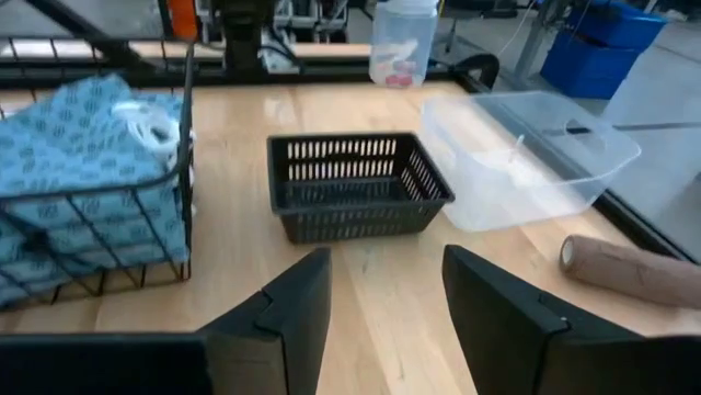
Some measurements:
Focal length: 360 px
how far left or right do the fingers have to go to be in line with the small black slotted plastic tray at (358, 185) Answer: 5 mm to the left
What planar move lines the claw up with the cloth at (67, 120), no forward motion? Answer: 246 mm to the left, 14 mm up
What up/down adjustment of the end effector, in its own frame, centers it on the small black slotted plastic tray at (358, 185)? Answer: 65 mm down
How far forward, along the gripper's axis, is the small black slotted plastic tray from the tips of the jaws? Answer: 261 mm
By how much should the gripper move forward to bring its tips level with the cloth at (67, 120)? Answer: 196 mm
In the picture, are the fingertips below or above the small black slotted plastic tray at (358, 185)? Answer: below
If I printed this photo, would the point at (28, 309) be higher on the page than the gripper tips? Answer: no
